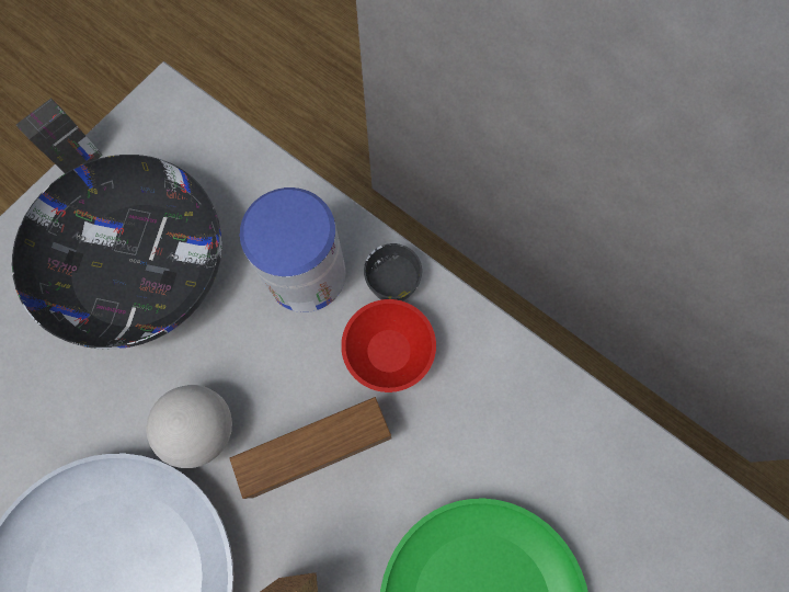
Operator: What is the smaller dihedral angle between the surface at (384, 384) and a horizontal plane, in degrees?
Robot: 54
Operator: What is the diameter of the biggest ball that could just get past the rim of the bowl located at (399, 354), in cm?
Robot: 7.3
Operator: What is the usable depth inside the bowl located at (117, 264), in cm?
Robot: 4.4
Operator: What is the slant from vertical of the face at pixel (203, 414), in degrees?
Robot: 54
